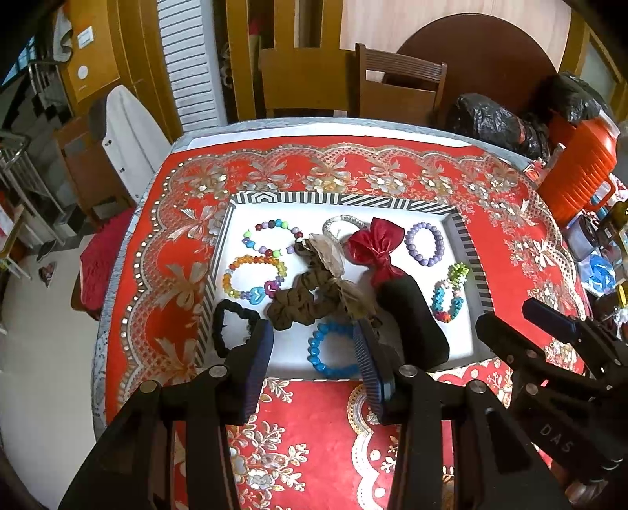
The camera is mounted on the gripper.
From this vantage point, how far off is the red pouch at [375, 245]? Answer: 11.4 in.
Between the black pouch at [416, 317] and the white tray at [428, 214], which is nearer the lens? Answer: The black pouch, it seems.
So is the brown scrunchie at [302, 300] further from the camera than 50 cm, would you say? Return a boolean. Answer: False
